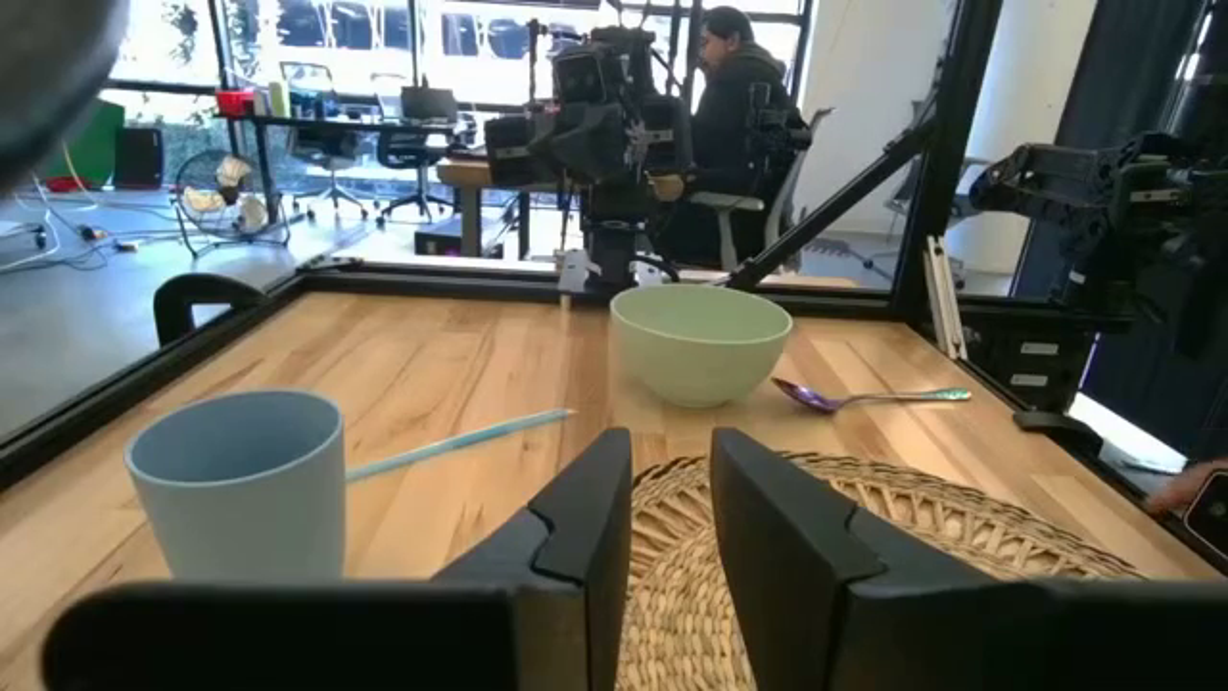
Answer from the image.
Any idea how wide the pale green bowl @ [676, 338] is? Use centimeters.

~13.7 centimeters

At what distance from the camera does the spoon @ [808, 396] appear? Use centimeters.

~54.3 centimeters

